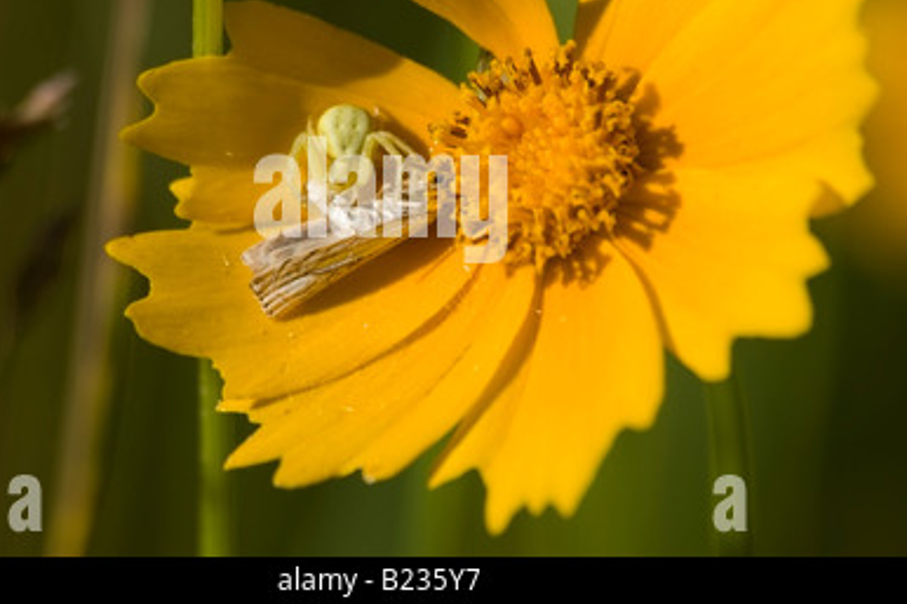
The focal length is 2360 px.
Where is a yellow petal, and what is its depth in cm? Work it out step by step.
Pixel: (292, 344)
Endpoints: (132, 306), (442, 311)
Size in the image = √((442 - 132)² + (311 - 306)²) = 310 px
Actual size ≈ 1.9 cm
Distance = focal length · actual size / size in the image = 2360 · 1.9 / 310 = 14.5 cm
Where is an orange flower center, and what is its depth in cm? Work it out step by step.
Pixel: (548, 146)
Endpoints: (525, 55), (579, 245)
Size in the image = √((579 - 525)² + (245 - 55)²) = 198 px
Actual size ≈ 1.2 cm
Distance = focal length · actual size / size in the image = 2360 · 1.2 / 198 = 14.3 cm
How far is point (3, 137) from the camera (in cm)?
14.3
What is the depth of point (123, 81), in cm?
15.0
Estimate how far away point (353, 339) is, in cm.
14.4
